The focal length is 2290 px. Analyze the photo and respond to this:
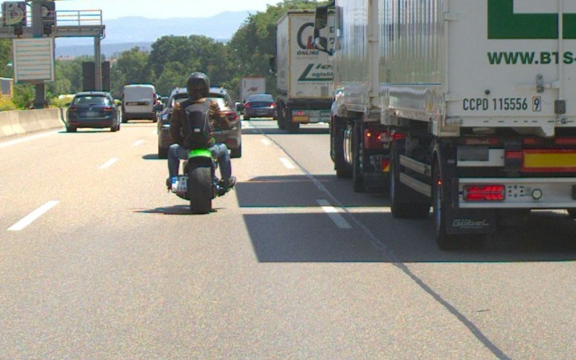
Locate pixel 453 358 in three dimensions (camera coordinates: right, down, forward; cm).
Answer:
(93, 99, 1289)

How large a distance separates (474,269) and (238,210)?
28.7 feet

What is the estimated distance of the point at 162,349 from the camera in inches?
520

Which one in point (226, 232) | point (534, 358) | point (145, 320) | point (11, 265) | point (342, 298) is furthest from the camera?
point (226, 232)

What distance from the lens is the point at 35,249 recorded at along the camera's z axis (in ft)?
69.1

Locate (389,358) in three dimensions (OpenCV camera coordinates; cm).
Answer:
(57, 99, 1290)

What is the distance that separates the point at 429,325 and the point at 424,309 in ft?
3.53

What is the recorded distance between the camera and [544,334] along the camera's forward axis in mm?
14190

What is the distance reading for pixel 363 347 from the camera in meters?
13.4

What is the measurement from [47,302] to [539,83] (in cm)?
541

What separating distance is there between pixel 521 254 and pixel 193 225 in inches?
211

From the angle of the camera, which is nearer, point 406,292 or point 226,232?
point 406,292

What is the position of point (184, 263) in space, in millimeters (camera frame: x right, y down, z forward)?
(-882, 704, 19633)

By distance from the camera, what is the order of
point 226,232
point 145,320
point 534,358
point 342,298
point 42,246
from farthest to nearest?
point 226,232
point 42,246
point 342,298
point 145,320
point 534,358

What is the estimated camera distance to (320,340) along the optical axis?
45.0ft

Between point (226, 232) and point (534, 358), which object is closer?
point (534, 358)

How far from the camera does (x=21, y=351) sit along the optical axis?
13.2 meters

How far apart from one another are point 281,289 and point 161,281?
1119mm

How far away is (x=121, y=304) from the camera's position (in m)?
15.9

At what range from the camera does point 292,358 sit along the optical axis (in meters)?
12.9

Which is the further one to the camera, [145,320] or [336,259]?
[336,259]

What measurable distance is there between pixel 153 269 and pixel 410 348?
574cm

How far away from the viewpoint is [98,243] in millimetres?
22041
